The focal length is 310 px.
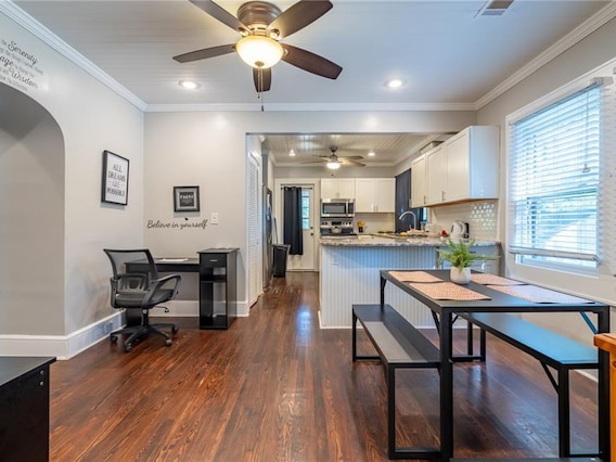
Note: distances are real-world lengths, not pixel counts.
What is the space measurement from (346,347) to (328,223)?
14.5ft

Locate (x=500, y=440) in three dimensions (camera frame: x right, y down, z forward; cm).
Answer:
(100, 109, 158)

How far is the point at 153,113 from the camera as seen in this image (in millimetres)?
3796

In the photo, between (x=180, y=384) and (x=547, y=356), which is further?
(x=180, y=384)

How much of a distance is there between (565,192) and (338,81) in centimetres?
224

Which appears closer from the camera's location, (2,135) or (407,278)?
(407,278)

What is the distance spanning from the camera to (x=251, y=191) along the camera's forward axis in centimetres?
413

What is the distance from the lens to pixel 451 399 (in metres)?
1.39

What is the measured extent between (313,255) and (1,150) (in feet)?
19.1

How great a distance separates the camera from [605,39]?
2.07 m

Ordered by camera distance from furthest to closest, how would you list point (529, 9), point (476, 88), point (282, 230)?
1. point (282, 230)
2. point (476, 88)
3. point (529, 9)

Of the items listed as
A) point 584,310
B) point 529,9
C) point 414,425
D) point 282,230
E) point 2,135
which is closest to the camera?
point 584,310

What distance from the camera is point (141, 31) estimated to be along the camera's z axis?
91.4 inches

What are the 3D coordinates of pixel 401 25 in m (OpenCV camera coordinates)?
(0.69, -1.50, 2.23)

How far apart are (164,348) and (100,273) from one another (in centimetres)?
99

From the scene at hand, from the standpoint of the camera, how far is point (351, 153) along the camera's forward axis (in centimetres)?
646

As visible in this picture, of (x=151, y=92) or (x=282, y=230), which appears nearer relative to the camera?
(x=151, y=92)

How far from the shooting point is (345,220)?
7086 millimetres

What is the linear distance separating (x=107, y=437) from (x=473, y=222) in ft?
12.9

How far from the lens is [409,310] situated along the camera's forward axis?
132 inches

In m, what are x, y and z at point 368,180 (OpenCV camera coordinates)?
(1.41, -1.17, 7.11)

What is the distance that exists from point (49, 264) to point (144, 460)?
194cm

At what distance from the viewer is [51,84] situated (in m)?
2.47
